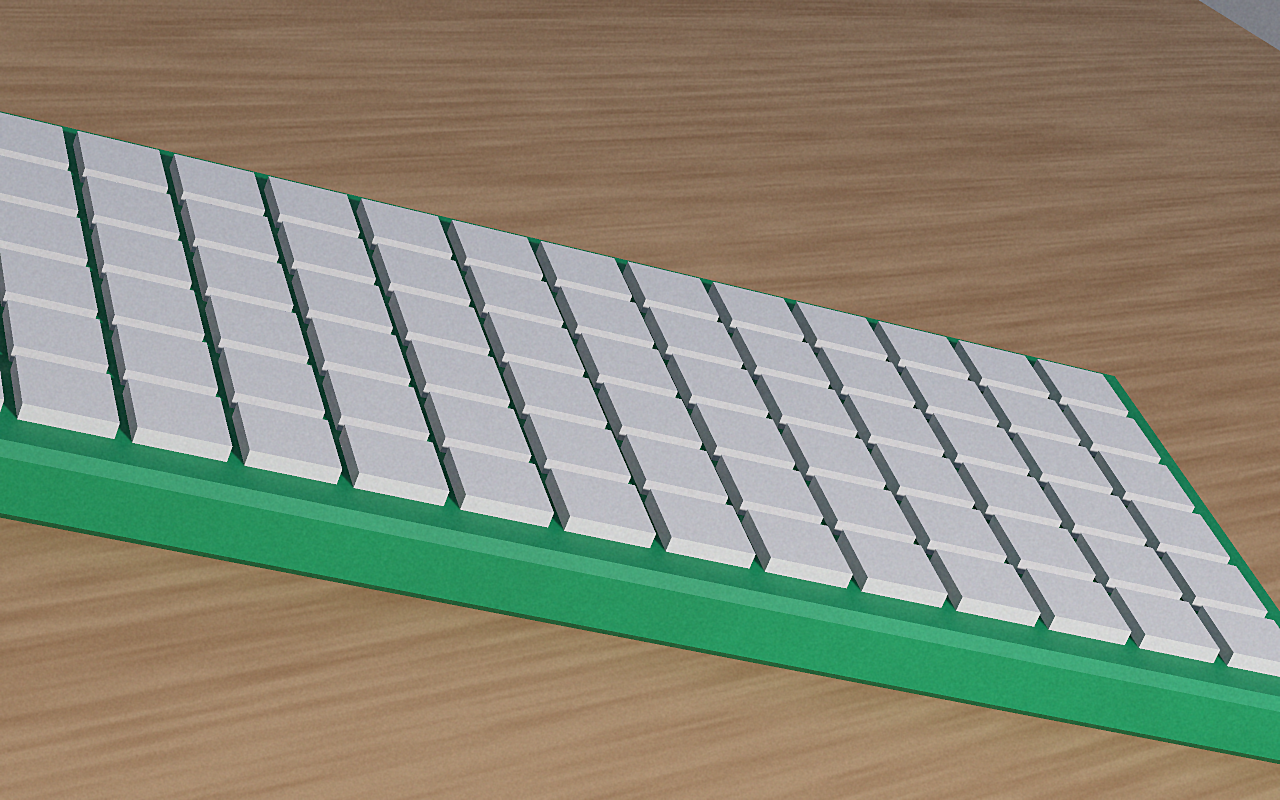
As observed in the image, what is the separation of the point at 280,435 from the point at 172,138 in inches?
5.96

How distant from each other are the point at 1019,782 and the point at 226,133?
0.755 ft

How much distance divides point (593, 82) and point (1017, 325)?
0.397ft

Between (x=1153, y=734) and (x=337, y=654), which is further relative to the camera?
(x=1153, y=734)

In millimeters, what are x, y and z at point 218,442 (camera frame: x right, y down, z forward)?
(-69, 7, 549)

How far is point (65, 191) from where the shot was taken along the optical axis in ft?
2.01

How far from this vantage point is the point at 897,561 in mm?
603

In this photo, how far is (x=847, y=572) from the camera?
0.59m

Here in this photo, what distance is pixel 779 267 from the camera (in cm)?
75.3

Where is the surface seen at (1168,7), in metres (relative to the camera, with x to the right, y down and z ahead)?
(0.167, -0.124, 1.067)

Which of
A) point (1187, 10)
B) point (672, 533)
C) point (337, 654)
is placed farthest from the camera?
point (1187, 10)

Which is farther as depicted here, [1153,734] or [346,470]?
[1153,734]

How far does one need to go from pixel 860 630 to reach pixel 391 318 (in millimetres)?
107

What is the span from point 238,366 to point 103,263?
0.117ft

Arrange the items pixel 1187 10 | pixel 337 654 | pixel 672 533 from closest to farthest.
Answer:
pixel 337 654
pixel 672 533
pixel 1187 10

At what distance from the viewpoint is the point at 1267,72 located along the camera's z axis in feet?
3.42

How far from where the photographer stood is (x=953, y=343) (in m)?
0.71

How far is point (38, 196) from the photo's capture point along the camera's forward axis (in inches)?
23.85

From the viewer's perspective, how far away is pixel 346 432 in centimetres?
56.9

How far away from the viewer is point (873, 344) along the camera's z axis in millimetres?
687

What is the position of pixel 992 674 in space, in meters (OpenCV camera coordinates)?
(0.062, 0.049, 0.598)

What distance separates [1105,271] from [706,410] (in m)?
0.23
